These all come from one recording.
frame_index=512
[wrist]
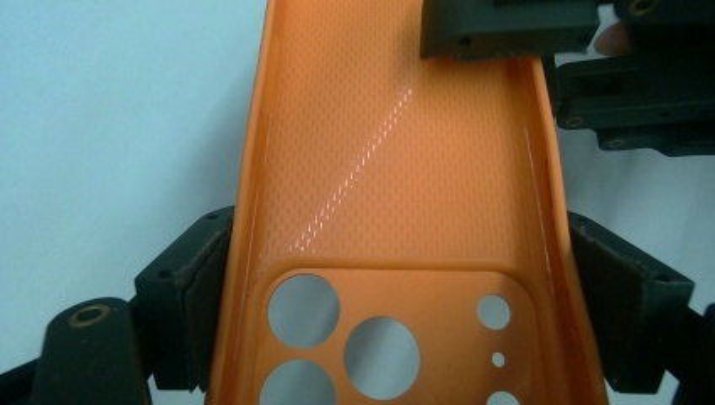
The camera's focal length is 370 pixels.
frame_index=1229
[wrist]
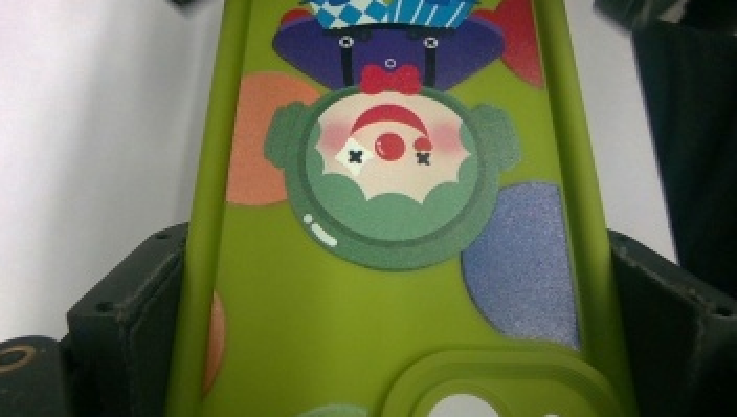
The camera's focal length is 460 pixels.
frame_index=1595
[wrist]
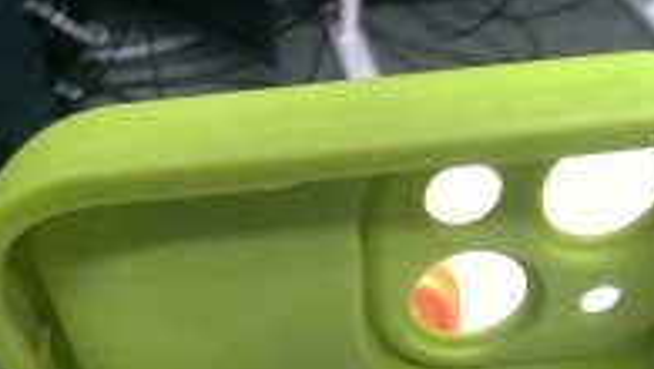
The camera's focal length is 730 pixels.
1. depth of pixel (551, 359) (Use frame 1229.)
About 6.8 cm
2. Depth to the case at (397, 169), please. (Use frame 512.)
About 8.7 cm
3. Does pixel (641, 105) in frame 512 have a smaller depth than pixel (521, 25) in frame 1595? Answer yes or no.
Yes
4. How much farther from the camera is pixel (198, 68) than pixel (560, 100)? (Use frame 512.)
About 8.0 cm
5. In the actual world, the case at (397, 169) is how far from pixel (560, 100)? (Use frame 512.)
About 6.9 cm
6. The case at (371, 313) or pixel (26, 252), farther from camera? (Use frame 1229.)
Pixel (26, 252)
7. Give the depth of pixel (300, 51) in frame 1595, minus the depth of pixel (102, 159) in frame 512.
150.7 cm
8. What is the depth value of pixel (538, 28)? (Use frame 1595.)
About 175.8 cm
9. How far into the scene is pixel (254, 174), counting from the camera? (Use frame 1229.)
About 7.8 cm
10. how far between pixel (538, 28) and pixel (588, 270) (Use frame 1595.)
About 178.6 cm
